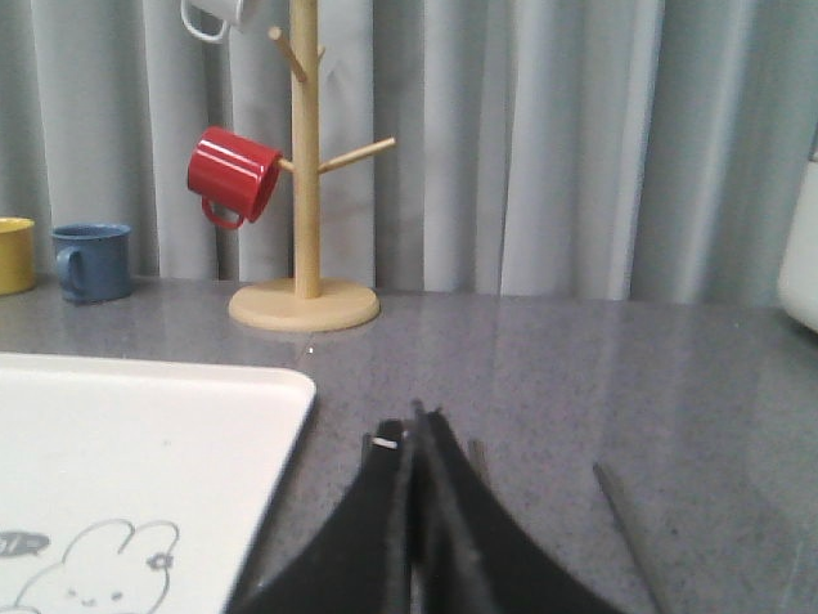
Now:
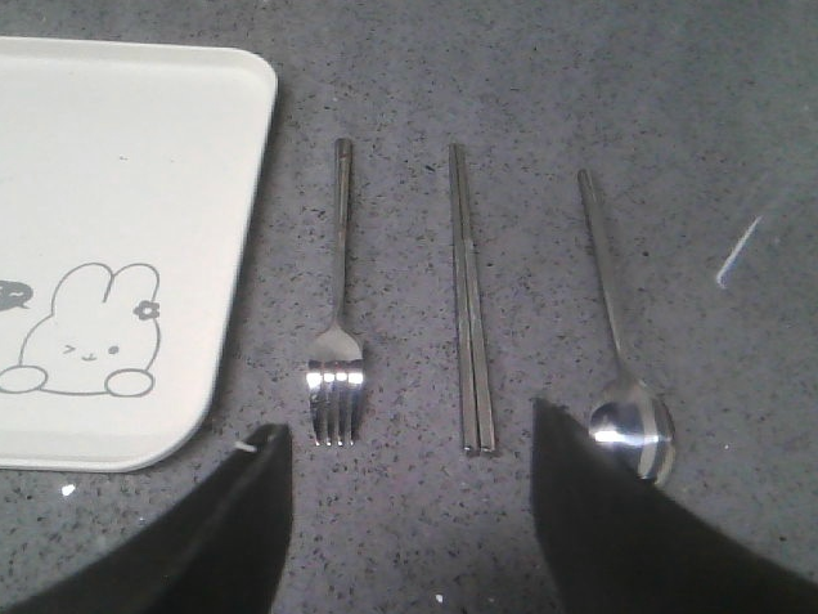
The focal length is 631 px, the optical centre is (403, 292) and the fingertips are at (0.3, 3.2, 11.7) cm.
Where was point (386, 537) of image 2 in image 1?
out of view
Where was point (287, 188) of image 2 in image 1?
[315, 469]
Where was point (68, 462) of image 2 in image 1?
out of view
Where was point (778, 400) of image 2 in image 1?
out of view
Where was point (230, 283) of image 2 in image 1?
[248, 540]
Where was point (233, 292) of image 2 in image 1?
[249, 549]
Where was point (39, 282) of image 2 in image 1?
[58, 534]
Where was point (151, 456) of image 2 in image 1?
out of view
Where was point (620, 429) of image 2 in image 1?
out of view
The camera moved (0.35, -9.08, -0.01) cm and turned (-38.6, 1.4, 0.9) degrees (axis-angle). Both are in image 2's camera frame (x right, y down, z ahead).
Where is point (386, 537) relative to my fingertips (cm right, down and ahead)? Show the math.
Same point in image 1: out of view, so can't triangulate
Estimated depth ≈ 24.8 cm
Right of the camera = (x - centre x) * depth / focal length = (386 - 403) * 24.8 / 631 = -0.7 cm
Down from the camera = (y - centre y) * depth / focal length = (537 - 292) * 24.8 / 631 = 9.6 cm
From the fingertips = (right, down, depth) - fingertips = (-0.7, 9.6, 24.8) - (0.3, 3.2, 11.7) = (-1.0, 6.4, 13.1) cm
Between the fingers? no
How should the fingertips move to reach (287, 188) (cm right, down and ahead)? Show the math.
Same point in image 1: (315, 469)
Lens distortion: small
Without the rotation = (315, 469) rotated by (38.6, -1.4, -0.9) degrees = (294, 27)
Parallax in y = 27 - 188 = -161 px
Pixels from centre = 27 - 292 = -265 px
Depth = (focal length * move down - pixels from centre * move ahead) / parallax = (631 * (-9.08) - (-265) * (-0.01)) / (-161) = (-5729.48 - 2.65) / (-161) = -5732.13 / (-161) = 35.6 cm
Right of the camera = (x - centre x) * depth / focal length = (287 - 403) * 35.6 / 631 = -6.5 cm
Down from the camera = (y - centre y) * depth / focal length = (188 - 292) * 35.6 / 631 = -5.9 cm
From the fingertips = (right, down, depth) - fingertips = (-6.5, -5.9, 35.6) - (0.3, 3.2, 11.7) = (-6.8, -9.1, 23.9) cm
Between the fingers? no
